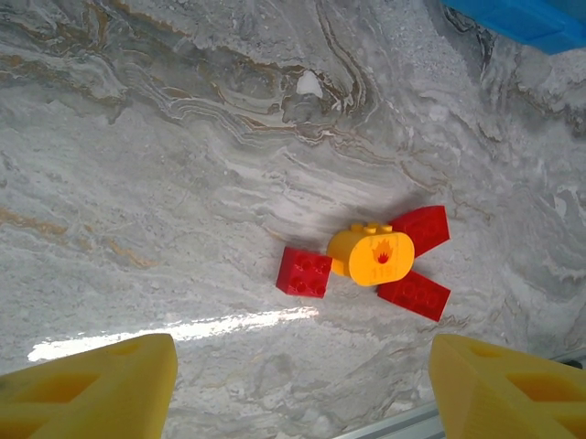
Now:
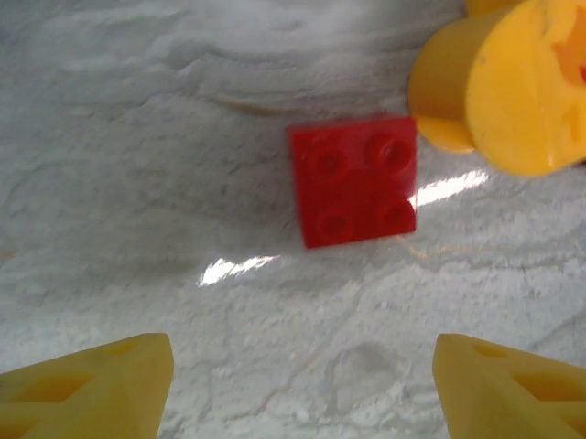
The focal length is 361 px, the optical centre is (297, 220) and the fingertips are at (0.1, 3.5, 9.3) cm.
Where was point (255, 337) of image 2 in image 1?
[238, 337]
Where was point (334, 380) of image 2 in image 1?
[263, 372]
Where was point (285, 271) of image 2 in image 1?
[263, 306]
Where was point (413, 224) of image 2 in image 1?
[324, 294]
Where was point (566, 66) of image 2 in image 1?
[374, 256]
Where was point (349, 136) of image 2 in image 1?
[312, 258]
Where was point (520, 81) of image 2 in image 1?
[363, 256]
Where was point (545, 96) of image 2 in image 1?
[369, 262]
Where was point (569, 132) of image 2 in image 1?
[373, 275]
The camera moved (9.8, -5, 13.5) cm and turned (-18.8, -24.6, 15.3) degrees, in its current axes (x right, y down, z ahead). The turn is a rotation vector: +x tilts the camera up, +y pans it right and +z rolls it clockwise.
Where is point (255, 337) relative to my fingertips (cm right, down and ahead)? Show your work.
In image 1: (238, 337)
Lens distortion: small
Corrected for the turn = (238, 337) rotated by (18.8, 24.6, -15.3) degrees = (412, 206)
Parallax in x = 412 − 255 = 157 px
Pixels from centre = 412 − 297 = 115 px
Depth = (focal length × move right − pixels from centre × move ahead) / parallax = (361 × 9.8 − 115 × 13.5) / 157 = (3537.8 − 1552.5) / 157 = 1985.3 / 157 = 12.6 cm
Right of the camera = (x − centre x) × depth / focal length = (255 − 297) × 12.6 / 361 = -1.5 cm
Down from the camera = (y − centre y) × depth / focal length = (337 − 220) × 12.6 / 361 = 4.1 cm
From the fingertips = (right, down, depth) − fingertips = (-1.5, 4.1, 12.6) − (0.1, 3.5, 9.3) = (-1.6, 0.6, 3.3) cm
Would closing now pinch that exact spot? no
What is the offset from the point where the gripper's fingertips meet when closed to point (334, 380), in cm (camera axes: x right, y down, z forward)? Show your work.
In image 1: (263, 372)
Lens distortion: small
Corrected for the turn = (263, 372) rotated by (18.8, 24.6, -15.3) degrees = (445, 233)
Parallax in y = 233 − 380 = -147 px
Pixels from centre = 233 − 220 = 13 px
Depth = (focal length × move down − pixels from centre × move ahead) / parallax = (361 × (-5) − 13 × 13.5) / (-147) = (-1805 − 175.5) / (-147) = -1980.5 / (-147) = 13.5 cm
Right of the camera = (x − centre x) × depth / focal length = (334 − 297) × 13.5 / 361 = 1.4 cm
Down from the camera = (y − centre y) × depth / focal length = (380 − 220) × 13.5 / 361 = 6.0 cm
From the fingertips = (right, down, depth) − fingertips = (1.4, 6.0, 13.5) − (0.1, 3.5, 9.3) = (1.3, 2.5, 4.2) cm
Would closing now pinch that exact spot? no
